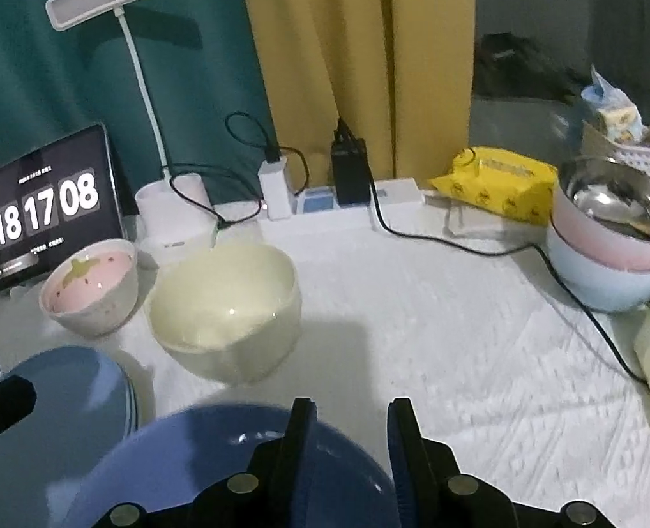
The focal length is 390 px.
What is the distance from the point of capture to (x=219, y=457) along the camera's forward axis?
0.610ft

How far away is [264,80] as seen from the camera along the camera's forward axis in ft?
1.408

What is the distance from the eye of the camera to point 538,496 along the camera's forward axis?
7.10 inches

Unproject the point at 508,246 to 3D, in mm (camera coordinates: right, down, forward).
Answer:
(190, -21, 378)

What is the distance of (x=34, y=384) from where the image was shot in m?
0.284

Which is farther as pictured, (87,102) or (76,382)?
(87,102)

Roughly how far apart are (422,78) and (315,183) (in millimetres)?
190

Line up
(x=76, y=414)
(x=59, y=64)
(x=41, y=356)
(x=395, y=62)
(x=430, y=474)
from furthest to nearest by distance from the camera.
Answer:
(x=59, y=64), (x=395, y=62), (x=41, y=356), (x=76, y=414), (x=430, y=474)

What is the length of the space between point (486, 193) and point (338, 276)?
0.177 metres

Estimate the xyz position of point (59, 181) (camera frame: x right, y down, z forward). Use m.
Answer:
(-0.365, -0.123, 0.444)

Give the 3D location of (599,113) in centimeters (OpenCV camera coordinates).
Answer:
(28.2, -16.8, 31.8)

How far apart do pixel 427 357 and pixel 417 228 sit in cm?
18.0

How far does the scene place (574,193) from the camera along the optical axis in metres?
0.284

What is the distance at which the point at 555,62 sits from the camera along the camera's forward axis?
0.551m

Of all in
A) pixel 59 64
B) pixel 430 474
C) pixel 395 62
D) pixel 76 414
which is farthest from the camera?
pixel 59 64

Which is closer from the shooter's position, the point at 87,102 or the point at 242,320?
the point at 242,320

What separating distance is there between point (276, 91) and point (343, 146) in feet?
0.371

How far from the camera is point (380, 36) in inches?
14.92

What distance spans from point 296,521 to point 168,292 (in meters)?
0.268

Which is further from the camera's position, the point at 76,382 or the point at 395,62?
the point at 395,62

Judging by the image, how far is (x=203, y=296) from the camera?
1.091 feet

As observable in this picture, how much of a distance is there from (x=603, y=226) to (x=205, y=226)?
0.425 meters

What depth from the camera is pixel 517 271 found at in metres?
0.348
